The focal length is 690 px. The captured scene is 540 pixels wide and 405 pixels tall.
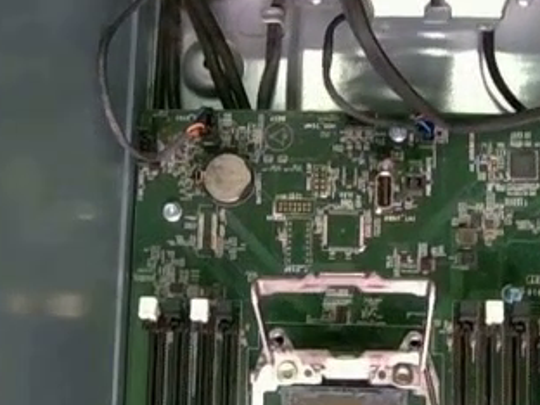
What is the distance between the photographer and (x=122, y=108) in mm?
285

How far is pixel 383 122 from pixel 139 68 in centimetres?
10.9

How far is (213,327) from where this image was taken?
11.14 inches

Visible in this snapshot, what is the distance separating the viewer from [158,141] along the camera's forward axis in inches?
11.76

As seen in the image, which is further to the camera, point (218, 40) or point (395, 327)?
point (218, 40)

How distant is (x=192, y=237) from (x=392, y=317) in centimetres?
8.9

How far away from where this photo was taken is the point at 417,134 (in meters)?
0.278

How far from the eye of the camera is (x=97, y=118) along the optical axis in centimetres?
26.1

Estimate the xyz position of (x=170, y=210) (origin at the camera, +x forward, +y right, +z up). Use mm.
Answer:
(294, -41, -3)

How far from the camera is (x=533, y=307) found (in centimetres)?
26.5

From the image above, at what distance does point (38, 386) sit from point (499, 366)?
0.170 m

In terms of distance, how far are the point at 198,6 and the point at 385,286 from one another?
15.8 centimetres

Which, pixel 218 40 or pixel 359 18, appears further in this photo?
pixel 218 40

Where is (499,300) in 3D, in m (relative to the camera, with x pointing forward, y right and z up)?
(0.253, 0.087, -0.037)

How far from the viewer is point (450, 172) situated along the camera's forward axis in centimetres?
28.0

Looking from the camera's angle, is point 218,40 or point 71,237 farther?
point 218,40

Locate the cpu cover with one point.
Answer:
(347,296)

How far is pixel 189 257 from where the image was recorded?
0.291m
